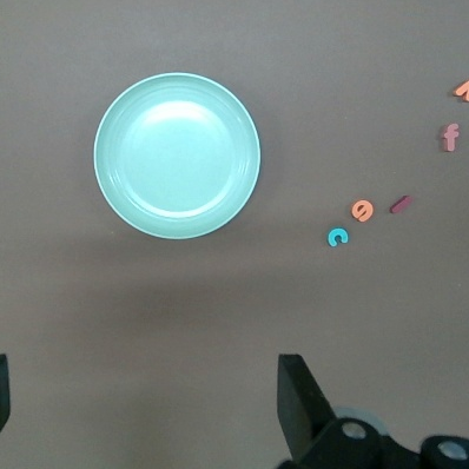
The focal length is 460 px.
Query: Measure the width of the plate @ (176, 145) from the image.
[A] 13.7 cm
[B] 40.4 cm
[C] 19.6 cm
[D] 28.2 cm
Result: C
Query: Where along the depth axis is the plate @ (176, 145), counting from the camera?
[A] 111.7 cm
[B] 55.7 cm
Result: B
